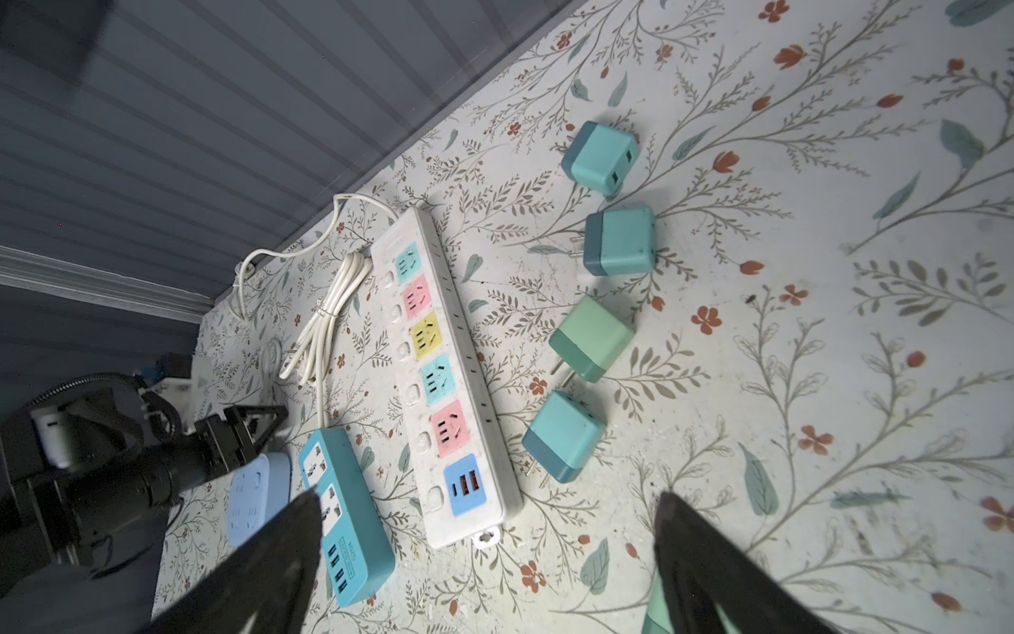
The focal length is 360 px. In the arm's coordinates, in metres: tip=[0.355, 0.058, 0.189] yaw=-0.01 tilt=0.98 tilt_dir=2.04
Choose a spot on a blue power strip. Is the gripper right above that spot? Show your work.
Blue power strip: pixel (357, 510)
Where the gripper would land: (638, 474)
Offset right in the image ≈ -0.263 m
Offset up in the image ≈ -0.036 m
Image right, in the arm's axes = (cos(yaw), sin(yaw)) = (cos(-0.01), sin(-0.01)) = (1.000, -0.010)
Image up, in the arm's axes = (-sin(yaw), cos(yaw)) = (0.010, 1.000)
Move = offset right × image right + offset up × image up = -0.263 × (1.000, -0.010) + (-0.036) × (0.010, 1.000) = (-0.263, -0.033) m
Target = tip + move = (0.355, 0.058) + (-0.263, -0.033) = (0.092, 0.025) m
Distance to move = √((-0.263)² + (-0.033)²) = 0.265 m
Lined up (within 0.02 m)? 0.265 ≥ 0.02, so no
